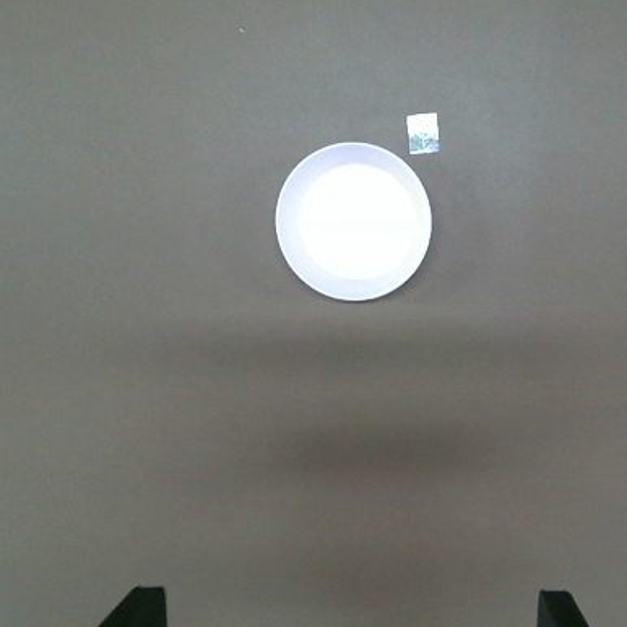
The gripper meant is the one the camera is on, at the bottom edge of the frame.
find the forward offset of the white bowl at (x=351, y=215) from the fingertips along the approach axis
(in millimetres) 375 millimetres
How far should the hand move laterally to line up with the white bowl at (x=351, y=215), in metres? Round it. 0.03 metres left
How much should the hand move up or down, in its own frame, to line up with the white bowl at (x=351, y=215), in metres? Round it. 0.15 metres up
